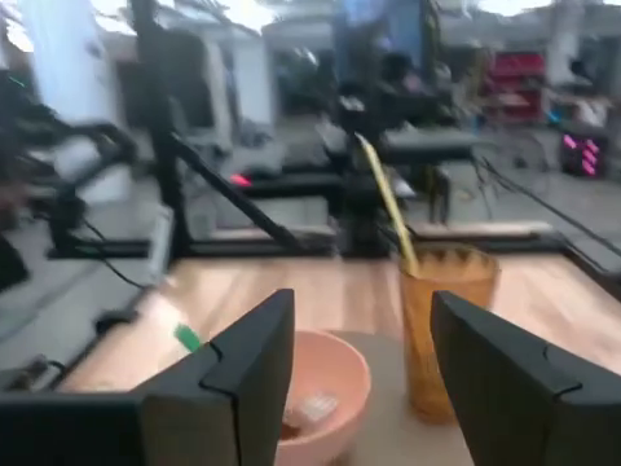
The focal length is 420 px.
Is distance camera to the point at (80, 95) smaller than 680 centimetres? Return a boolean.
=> True
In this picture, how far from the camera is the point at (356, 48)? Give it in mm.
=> Roughly 626 millimetres
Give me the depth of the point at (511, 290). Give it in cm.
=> Roughly 63 centimetres
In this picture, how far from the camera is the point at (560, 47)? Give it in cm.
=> Roughly 447 centimetres
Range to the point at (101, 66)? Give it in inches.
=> Roughly 156 inches
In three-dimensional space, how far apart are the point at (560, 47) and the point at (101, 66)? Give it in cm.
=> Roughly 473 centimetres
